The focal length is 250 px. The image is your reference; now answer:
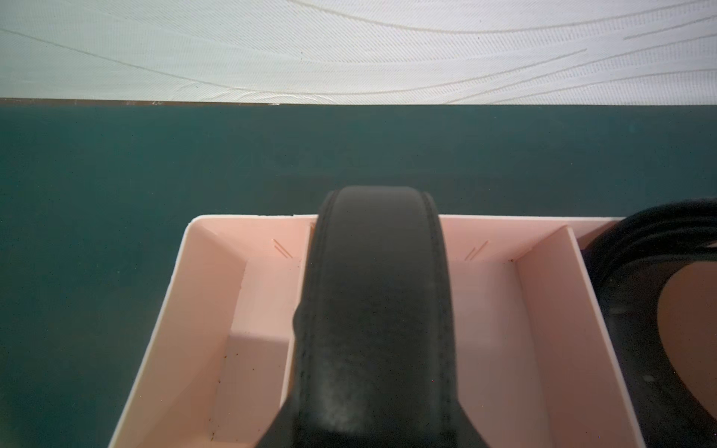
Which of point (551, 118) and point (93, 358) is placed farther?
point (551, 118)

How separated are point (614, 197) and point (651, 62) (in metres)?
0.14

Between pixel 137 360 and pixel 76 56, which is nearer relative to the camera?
pixel 137 360

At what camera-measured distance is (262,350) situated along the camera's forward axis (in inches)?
7.11

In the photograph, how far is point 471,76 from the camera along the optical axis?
0.27m

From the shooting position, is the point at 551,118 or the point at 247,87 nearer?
the point at 551,118

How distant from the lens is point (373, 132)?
27.1 cm

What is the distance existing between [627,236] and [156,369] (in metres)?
0.26

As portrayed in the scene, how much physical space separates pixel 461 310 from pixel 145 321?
0.814 feet

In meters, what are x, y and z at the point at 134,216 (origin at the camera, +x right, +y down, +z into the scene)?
(-0.218, -0.005, 0.243)

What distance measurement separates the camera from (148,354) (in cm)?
12.0

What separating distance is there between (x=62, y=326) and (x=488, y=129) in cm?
41.7

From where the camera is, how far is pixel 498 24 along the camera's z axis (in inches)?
9.06

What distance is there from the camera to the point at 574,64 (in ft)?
0.83

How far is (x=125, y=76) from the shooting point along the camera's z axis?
0.30 m

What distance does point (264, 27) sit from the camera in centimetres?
25.0

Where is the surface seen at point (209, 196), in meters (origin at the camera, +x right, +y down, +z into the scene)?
(-0.149, -0.024, 0.248)
